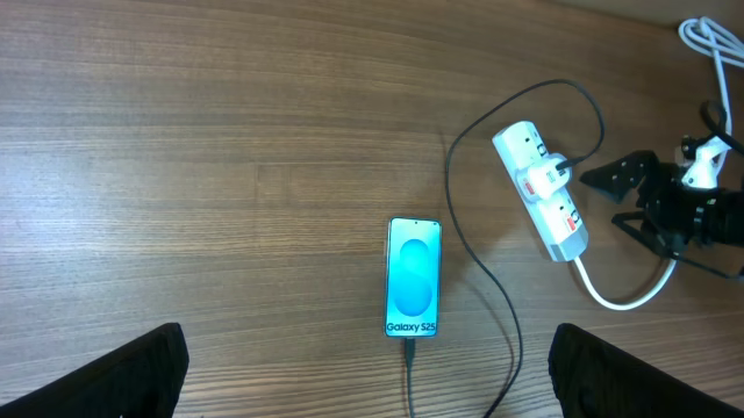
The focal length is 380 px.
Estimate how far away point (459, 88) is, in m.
0.531
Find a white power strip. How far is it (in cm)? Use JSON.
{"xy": [517, 141], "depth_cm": 51.9}
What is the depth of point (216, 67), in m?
0.435
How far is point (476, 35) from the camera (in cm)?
55.0
